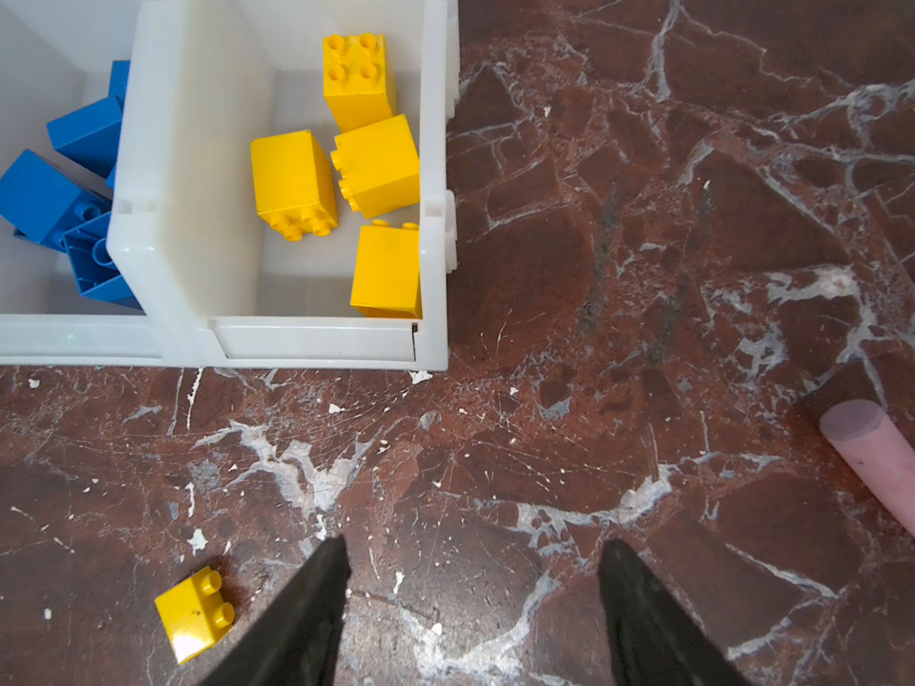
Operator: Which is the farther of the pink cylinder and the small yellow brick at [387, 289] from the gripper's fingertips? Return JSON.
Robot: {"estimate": "pink cylinder"}
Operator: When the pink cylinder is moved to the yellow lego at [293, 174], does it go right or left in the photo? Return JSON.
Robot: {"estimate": "left"}
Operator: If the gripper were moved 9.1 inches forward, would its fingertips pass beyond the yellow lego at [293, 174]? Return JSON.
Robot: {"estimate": true}
